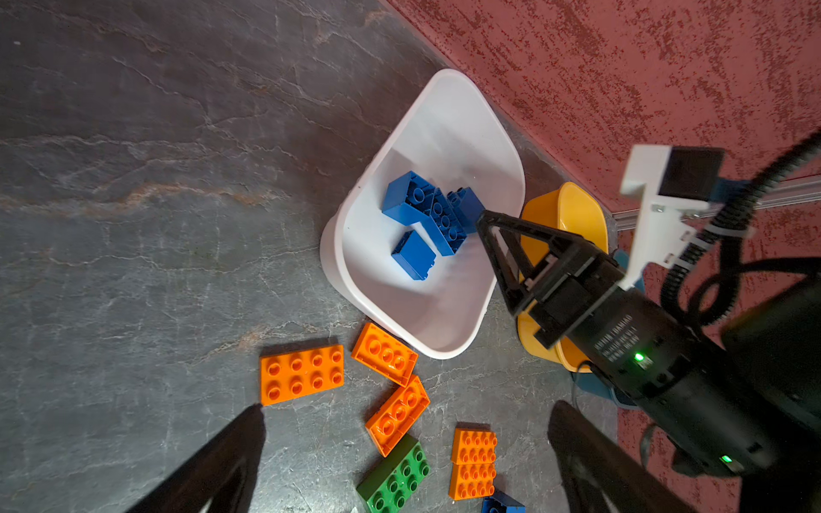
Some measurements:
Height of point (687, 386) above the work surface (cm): 20.5
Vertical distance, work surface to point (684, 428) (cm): 20.1
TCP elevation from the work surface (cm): 16.7
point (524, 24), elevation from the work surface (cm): 8.1
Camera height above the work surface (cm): 24.8
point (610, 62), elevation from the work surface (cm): 13.2
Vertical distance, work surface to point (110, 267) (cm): 0.0
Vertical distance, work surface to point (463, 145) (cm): 1.9
